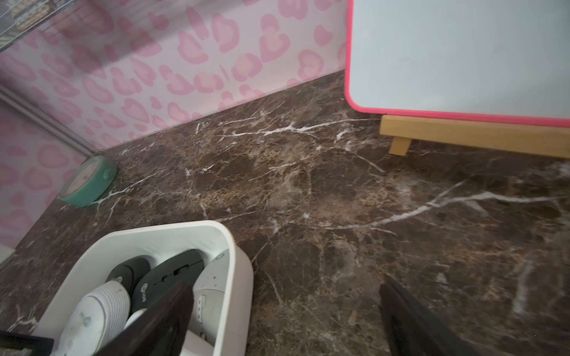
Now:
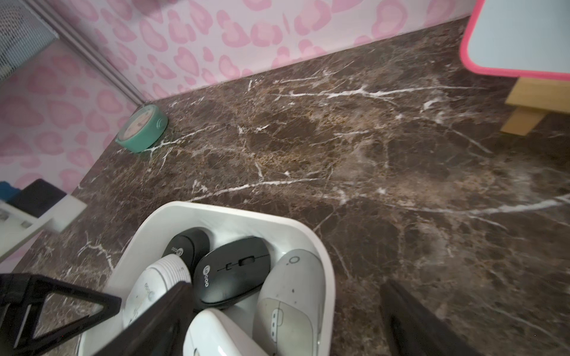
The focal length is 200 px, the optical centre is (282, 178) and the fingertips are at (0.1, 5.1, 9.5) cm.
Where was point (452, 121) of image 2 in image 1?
[357, 148]
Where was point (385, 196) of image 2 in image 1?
[309, 220]
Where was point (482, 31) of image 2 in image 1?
[357, 79]
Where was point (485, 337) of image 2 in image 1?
[384, 334]
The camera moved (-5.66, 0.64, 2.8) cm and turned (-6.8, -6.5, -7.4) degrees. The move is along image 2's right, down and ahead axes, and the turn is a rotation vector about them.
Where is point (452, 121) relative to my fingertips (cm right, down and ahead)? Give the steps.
In image 1: (357, 148)
Lens distortion: small
With the camera's turn undone = (357, 148) rotated by (6.8, 6.5, 7.4) degrees = (391, 133)
Disparity in x = 391 - 452 = -61 px
Pixels from centre = 391 - 282 = 109 px
Depth = (focal length × move right - pixels from centre × move ahead) / disparity = (200 × (-5.66) - 109 × 2.8) / (-61) = (-1132 - 305.2) / (-61) = -1437.2 / (-61) = 23.6 cm
Right of the camera ≈ 20.1 cm
Down from the camera ≈ -6.3 cm
From the fingertips = (right, down, depth) - fingertips = (20.1, -6.3, 23.6) - (0.1, 5.1, 9.5) = (20.0, -11.4, 14.1) cm
Between the fingers? no
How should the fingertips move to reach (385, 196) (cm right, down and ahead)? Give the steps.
In image 1: (309, 220)
Lens distortion: small
With the camera's turn undone = (309, 220) rotated by (6.8, 6.5, 7.4) degrees = (328, 201)
Disparity in x = 328 - 385 = -57 px
Pixels from centre = 328 - 282 = 46 px
Depth = (focal length × move right - pixels from centre × move ahead) / disparity = (200 × (-5.66) - 46 × 2.8) / (-57) = (-1132 - 128.8) / (-57) = -1260.8 / (-57) = 22.1 cm
Right of the camera = (x - centre x) × depth / focal length = (385 - 282) × 22.1 / 200 = 11.4 cm
Down from the camera = (y - centre y) × depth / focal length = (196 - 178) × 22.1 / 200 = 2.0 cm
From the fingertips = (right, down, depth) - fingertips = (11.4, 2.0, 22.1) - (0.1, 5.1, 9.5) = (11.3, -3.1, 12.6) cm
Between the fingers? no
